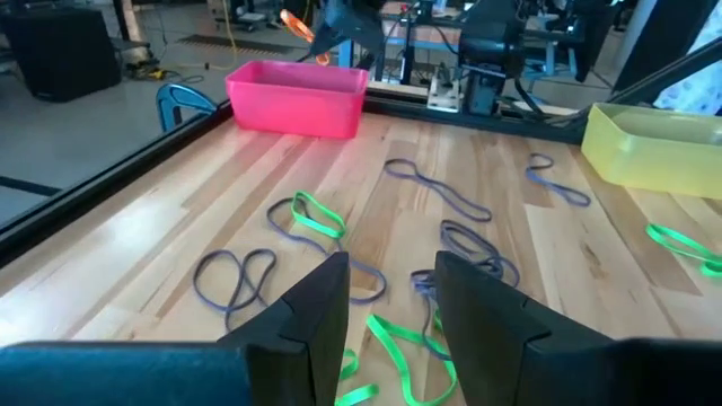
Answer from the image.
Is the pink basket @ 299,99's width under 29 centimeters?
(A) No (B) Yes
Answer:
B
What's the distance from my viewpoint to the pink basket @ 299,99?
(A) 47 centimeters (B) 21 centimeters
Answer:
A
